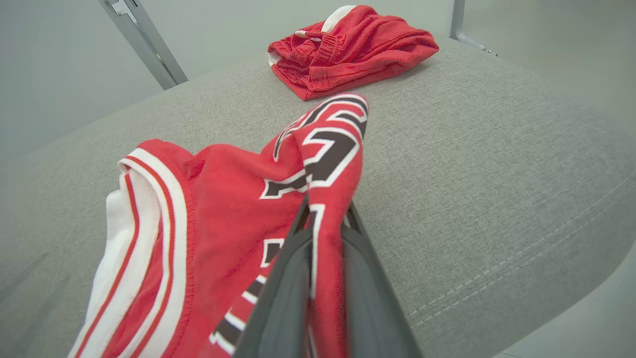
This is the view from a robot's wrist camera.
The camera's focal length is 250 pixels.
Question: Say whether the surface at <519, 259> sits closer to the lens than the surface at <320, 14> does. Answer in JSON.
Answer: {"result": true}

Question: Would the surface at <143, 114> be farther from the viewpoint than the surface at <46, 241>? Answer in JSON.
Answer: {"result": true}

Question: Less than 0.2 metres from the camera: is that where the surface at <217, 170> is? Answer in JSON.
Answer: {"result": true}

